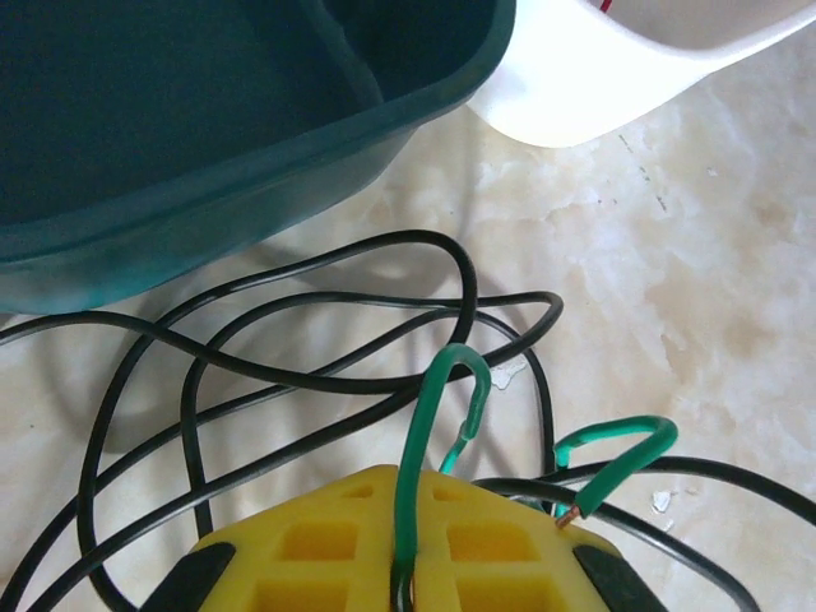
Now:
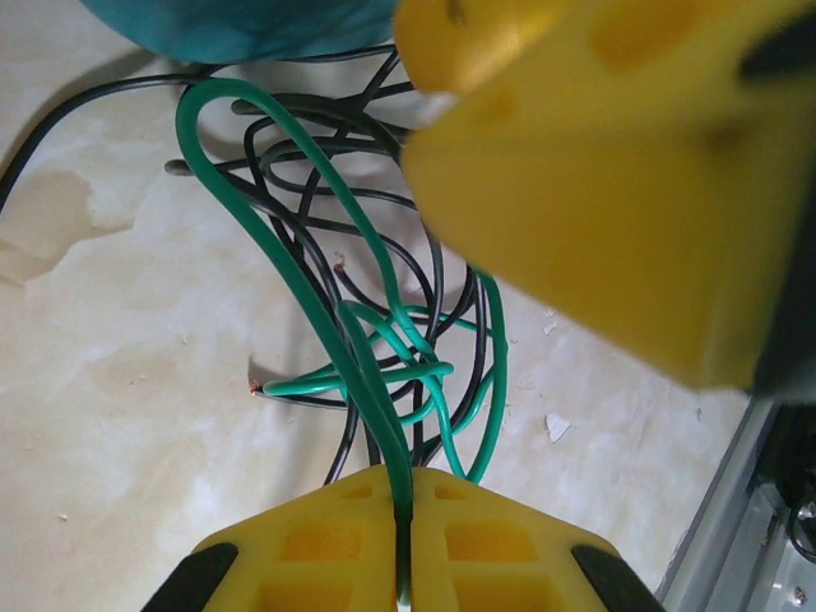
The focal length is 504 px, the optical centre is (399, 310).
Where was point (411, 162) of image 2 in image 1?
moved
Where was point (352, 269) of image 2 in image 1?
hidden
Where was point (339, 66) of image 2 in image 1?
[314, 227]
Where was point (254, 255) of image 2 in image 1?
hidden
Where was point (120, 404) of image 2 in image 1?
out of view
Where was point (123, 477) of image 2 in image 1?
out of view
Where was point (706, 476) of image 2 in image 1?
out of view
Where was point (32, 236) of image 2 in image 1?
out of view
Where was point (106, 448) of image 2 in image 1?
out of view
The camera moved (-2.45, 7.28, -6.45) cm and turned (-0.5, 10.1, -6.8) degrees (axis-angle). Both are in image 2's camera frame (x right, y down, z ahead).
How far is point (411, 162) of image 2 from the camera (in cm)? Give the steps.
In image 1: it moved, so can't triangulate
Depth by eye ~ 5.4 cm
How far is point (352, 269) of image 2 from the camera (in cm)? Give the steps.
In image 1: hidden, so can't triangulate
Depth by eye ~ 19.7 cm
